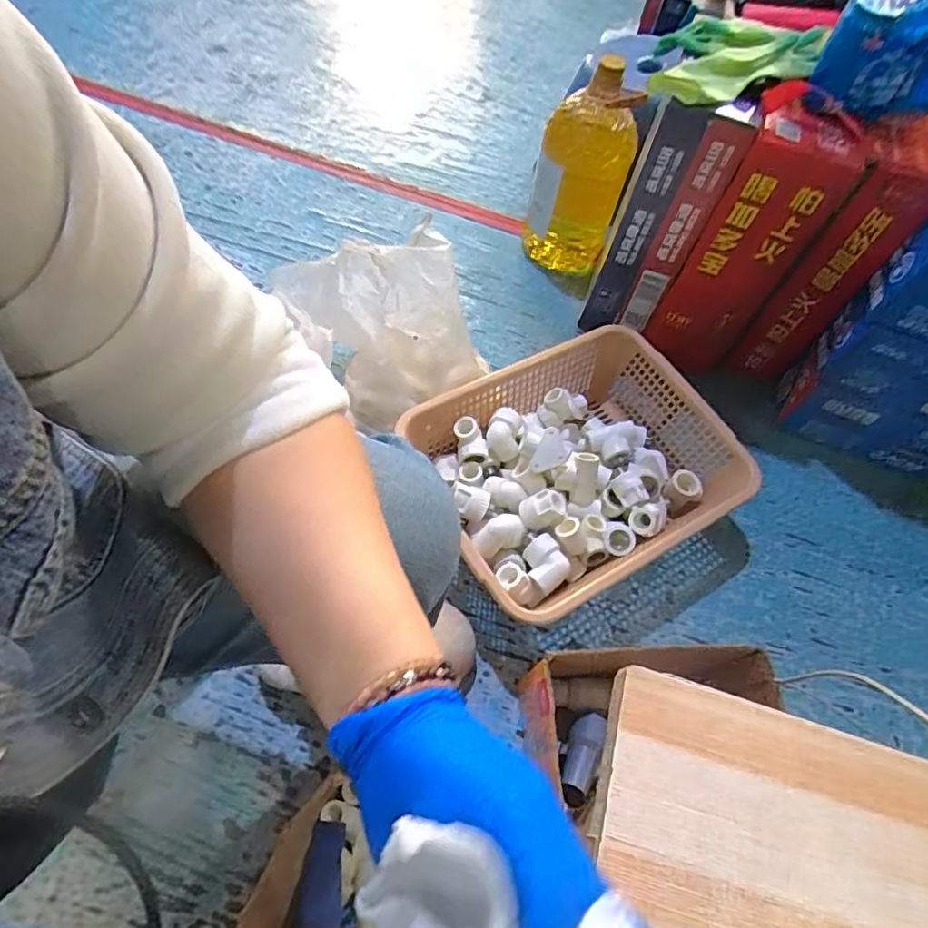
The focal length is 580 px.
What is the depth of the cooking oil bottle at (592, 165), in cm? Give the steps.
Edge pixels: (621, 56), (545, 270)
True size ≈ 39.6 cm
Size in the image = √((621 − 545)² + (270 − 56)²) = 227 px
Depth = focal length × true size / size in the image = 580 × 39.6 / 227 = 101.2 cm
